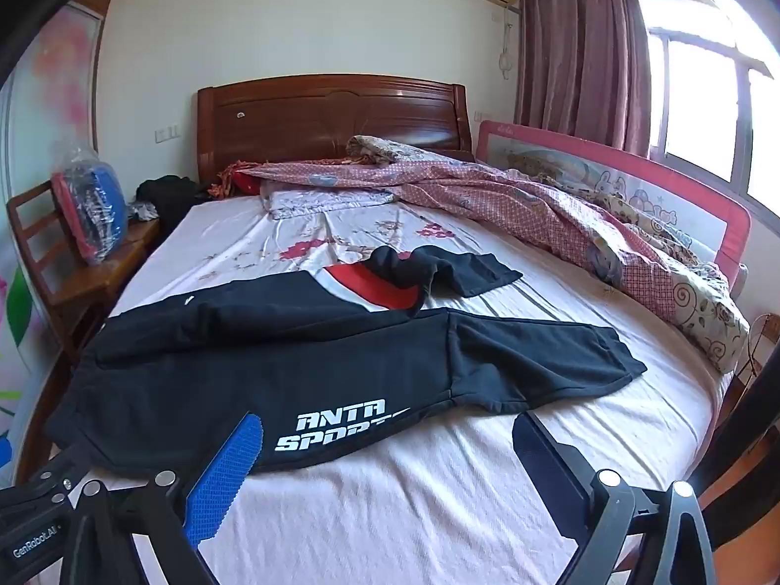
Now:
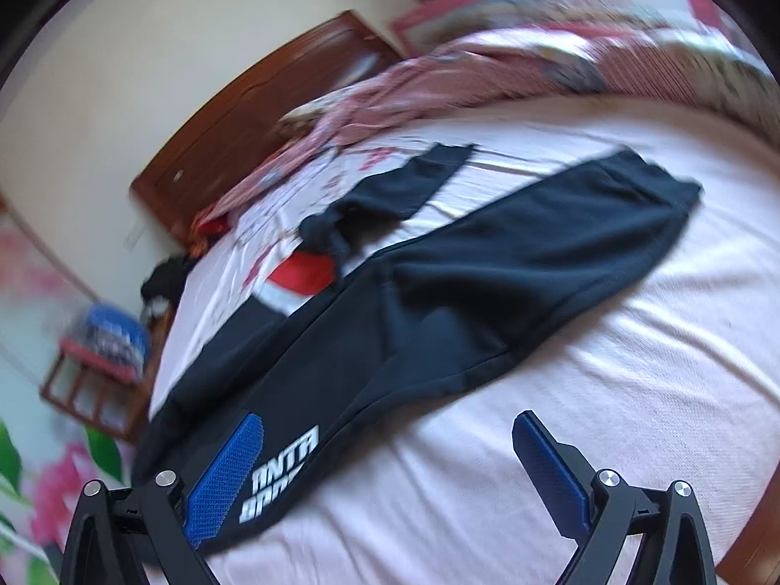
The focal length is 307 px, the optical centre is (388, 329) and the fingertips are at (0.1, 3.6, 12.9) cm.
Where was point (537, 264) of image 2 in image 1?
[547, 366]
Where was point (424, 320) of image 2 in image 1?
[481, 366]
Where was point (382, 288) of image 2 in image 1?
[450, 333]
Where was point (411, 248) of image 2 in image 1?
[473, 319]
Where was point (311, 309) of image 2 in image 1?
[389, 318]
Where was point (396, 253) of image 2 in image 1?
[463, 317]
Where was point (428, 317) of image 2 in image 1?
[483, 365]
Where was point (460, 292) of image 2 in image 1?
[505, 360]
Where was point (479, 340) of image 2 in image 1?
[511, 390]
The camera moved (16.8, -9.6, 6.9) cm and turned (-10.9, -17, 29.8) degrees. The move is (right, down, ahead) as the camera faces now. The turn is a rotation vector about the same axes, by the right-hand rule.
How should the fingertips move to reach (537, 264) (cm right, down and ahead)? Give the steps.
Same point in image 1: (547, 366)
Lens distortion: too large to triangulate
Estimated depth: about 20.7 cm
Right of the camera: about 11.2 cm
Down from the camera: about -4.8 cm
From the fingertips = (right, down, depth) - fingertips = (11.2, -4.8, 20.7) - (0.1, 3.6, 12.9) = (11.1, -8.4, 7.8) cm
Is that point where the fingertips would close? no
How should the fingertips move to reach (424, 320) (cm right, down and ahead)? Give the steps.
Same point in image 1: (481, 366)
Lens distortion: small
Corrected for the turn = (481, 366) rotated by (10.9, 17, -29.8) degrees = (583, 225)
Disparity in x = 583 - 424 = 159 px
Pixels from centre = 583 - 388 = 195 px
Depth = (focal length * move right - pixels from centre * move ahead) / disparity = (307 * 16.8 - 195 * 6.9) / 159 = (5157.6 - 1345.5) / 159 = 3812.1 / 159 = 24.0 cm
Right of the camera = (x - centre x) * depth / focal length = (424 - 388) * 24.0 / 307 = 2.8 cm
Down from the camera = (y - centre y) * depth / focal length = (320 - 329) * 24.0 / 307 = -0.7 cm
From the fingertips = (right, down, depth) - fingertips = (2.8, -0.7, 24.0) - (0.1, 3.6, 12.9) = (2.7, -4.3, 11.1) cm
Is that point where the fingertips would close? no
